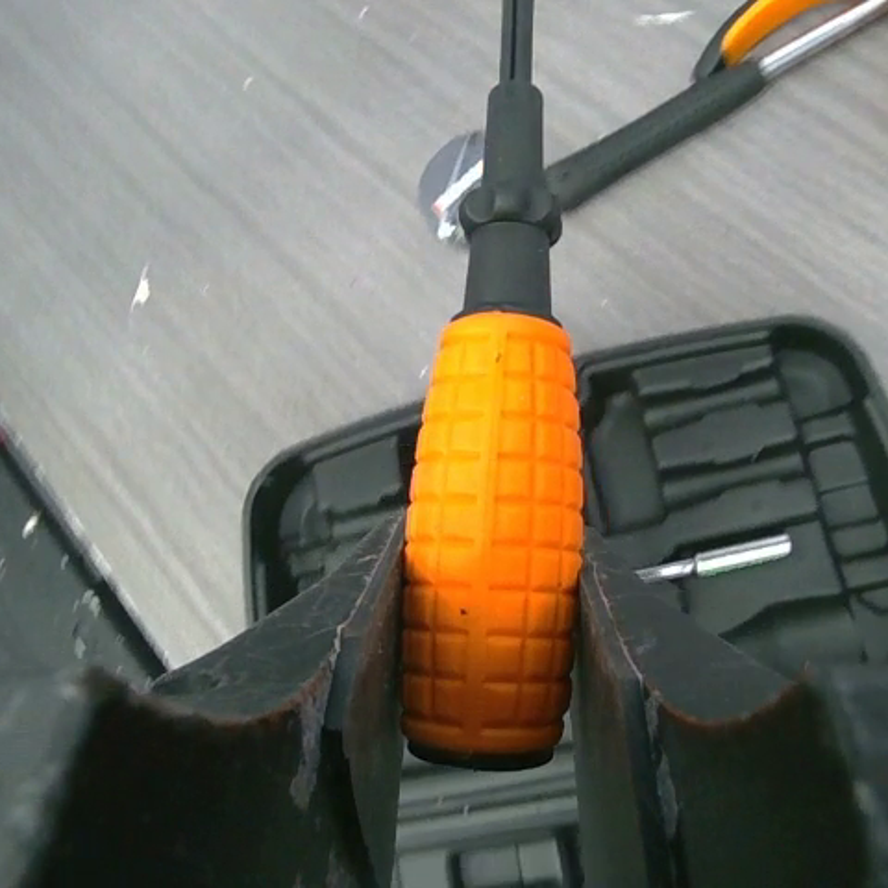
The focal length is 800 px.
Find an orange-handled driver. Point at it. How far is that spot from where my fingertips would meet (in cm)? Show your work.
Where the fingertips would meet: at (491, 537), depth ≈ 14.9 cm
Orange-handled driver: at (494, 522), depth ≈ 11.2 cm
Ahead = object depth − fingertip depth = 11.2 − 14.9 = -3.7 cm
Right of the fingertips ≈ 0.1 cm
Down from the fingertips ≈ -0.6 cm
Total distance = √(ahead² + right² + down²) = √((-3.7)² + 0.1² + (-0.6)²) = 3.7 cm
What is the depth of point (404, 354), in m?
0.367
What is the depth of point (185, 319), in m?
0.402
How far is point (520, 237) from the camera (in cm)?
12.6
